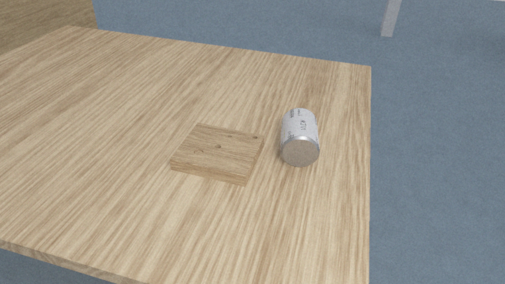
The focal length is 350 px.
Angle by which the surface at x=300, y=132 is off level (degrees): 4
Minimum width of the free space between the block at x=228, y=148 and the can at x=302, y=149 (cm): 3.4
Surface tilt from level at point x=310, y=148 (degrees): 90
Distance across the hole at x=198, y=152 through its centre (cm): 1.9
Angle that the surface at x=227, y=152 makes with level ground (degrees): 0
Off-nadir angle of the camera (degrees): 54
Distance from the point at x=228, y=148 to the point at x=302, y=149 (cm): 14.4
